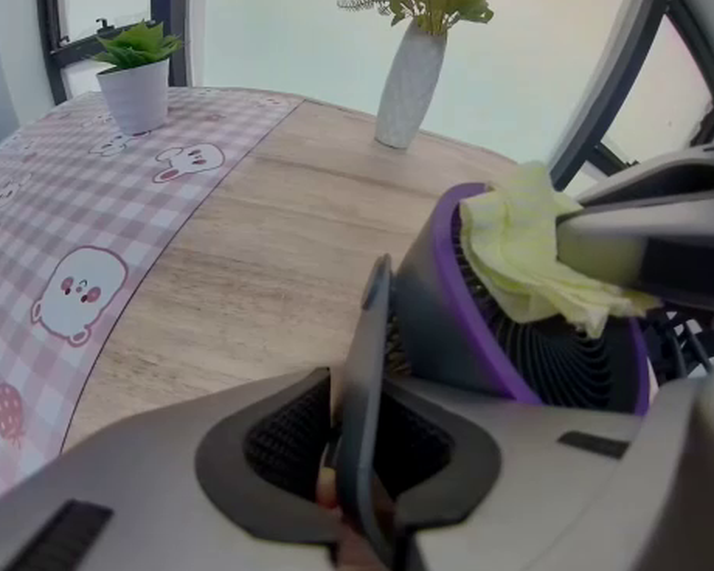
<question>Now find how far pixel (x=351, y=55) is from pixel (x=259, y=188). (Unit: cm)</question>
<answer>roughly 79.9 centimeters</answer>
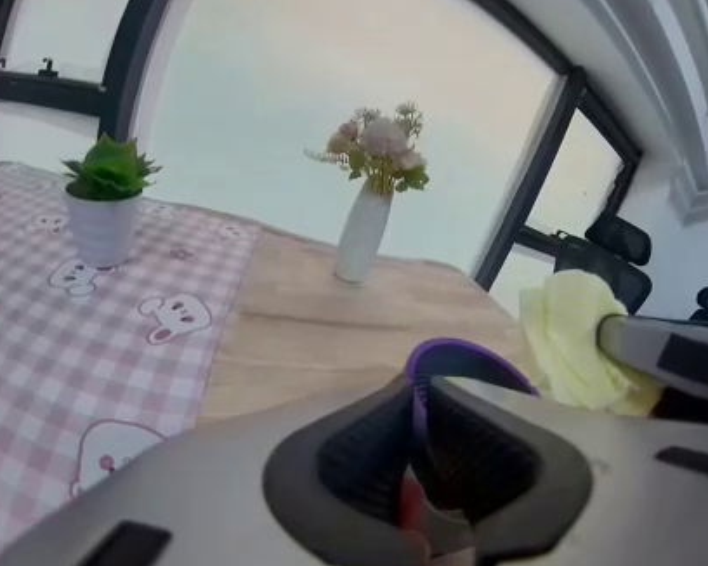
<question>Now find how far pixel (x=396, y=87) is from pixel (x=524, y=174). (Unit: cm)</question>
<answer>roughly 74.4 centimeters</answer>
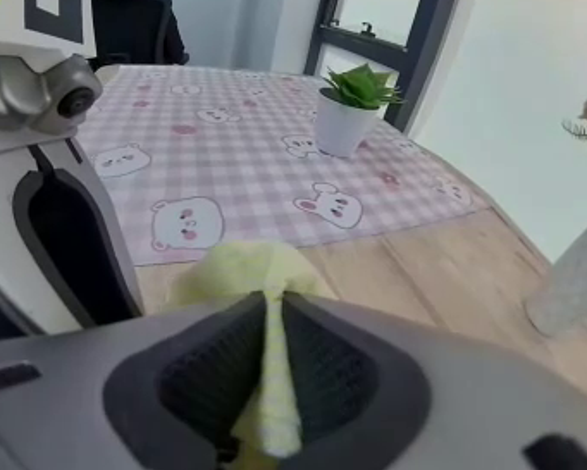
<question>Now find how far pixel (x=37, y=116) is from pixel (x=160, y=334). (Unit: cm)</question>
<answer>roughly 9.4 centimeters</answer>
